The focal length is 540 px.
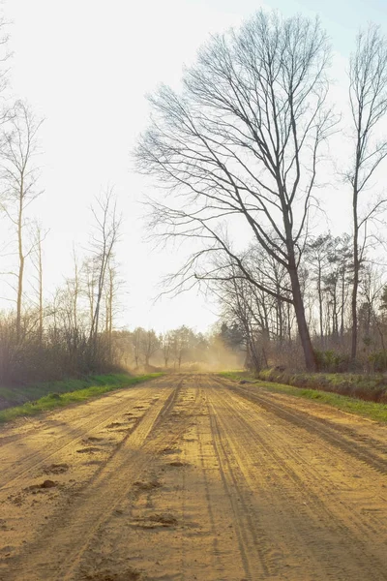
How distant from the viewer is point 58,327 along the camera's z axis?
30125 millimetres

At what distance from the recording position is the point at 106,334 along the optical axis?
49.5 meters

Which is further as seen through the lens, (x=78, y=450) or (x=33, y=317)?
(x=33, y=317)

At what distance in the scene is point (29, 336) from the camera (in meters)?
22.3

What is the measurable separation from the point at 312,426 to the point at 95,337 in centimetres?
2892

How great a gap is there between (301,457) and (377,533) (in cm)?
309

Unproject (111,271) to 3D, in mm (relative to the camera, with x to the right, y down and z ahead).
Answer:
(-7586, -1751, 50062)

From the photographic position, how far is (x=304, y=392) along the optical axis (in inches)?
787

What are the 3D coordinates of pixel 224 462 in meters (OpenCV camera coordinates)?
(0.42, 2.29, 7.21)

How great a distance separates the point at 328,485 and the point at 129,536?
8.38 ft

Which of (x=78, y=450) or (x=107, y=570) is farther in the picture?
(x=78, y=450)

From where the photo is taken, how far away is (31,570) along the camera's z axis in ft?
12.1

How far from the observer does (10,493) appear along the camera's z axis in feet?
18.9

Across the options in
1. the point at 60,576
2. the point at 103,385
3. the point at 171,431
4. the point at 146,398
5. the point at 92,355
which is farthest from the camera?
the point at 92,355

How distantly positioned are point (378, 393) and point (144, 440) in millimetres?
9532

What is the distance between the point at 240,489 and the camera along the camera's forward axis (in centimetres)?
579

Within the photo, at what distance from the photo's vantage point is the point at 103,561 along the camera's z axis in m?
3.85

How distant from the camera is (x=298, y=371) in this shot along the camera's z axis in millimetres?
27797

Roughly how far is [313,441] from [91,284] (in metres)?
43.9

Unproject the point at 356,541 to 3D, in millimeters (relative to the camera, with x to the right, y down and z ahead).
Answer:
(1264, 1947, 4184)

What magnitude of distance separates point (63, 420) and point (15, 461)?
15.5ft

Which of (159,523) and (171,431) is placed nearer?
(159,523)

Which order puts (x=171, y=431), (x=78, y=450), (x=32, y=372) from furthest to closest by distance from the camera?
(x=32, y=372)
(x=171, y=431)
(x=78, y=450)
